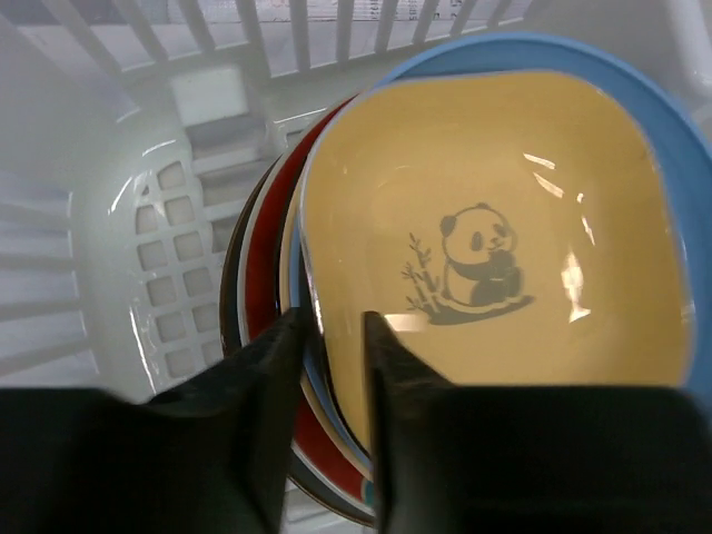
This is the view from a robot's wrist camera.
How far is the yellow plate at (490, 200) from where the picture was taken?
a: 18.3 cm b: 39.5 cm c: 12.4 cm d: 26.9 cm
a
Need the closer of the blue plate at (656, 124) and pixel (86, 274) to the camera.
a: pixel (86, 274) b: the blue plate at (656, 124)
b
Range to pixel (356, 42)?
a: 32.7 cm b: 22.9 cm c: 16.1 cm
b
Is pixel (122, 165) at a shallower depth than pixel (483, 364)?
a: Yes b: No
b
